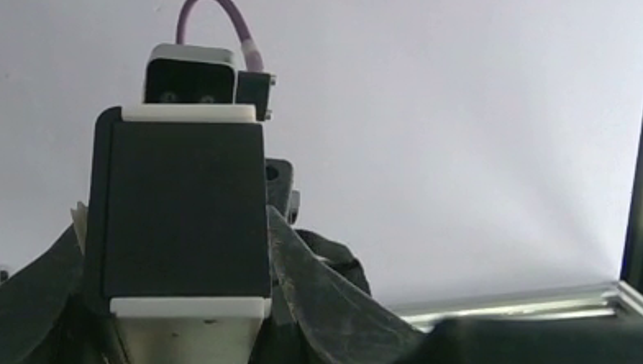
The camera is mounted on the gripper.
Prompt: Tell me the distance between the camera and the spot at pixel column 128, row 233. (in m)
Response: About 0.085 m from the camera.

Prompt: Distance of the spot at pixel column 487, row 48 from the lens? (in m)
Response: 0.890 m, roughly.

Prompt: The spot at pixel column 330, row 328 and the spot at pixel column 479, row 69: which is further from the camera?
Response: Probably the spot at pixel column 479, row 69.

Prompt: Which would the camera see as farther away: the spot at pixel column 28, row 205 or the spot at pixel column 232, row 217?
Response: The spot at pixel column 28, row 205 is the more distant one.

Prompt: Need depth of the spot at pixel column 274, row 17 from the camera. (in m)
Response: 0.802 m from the camera.

Prompt: Please estimate how far the spot at pixel column 487, row 48 lies from the spot at pixel column 232, row 217. (in m)
Response: Close to 0.845 m.

Prompt: Quick check: how far is the spot at pixel column 330, row 328 from the spot at pixel column 128, row 233? (in m)
Response: ~0.026 m

Prompt: I'd like to know the distance between the spot at pixel column 28, row 205 and the spot at pixel column 479, row 69. (in m)
Response: I get 0.570 m.

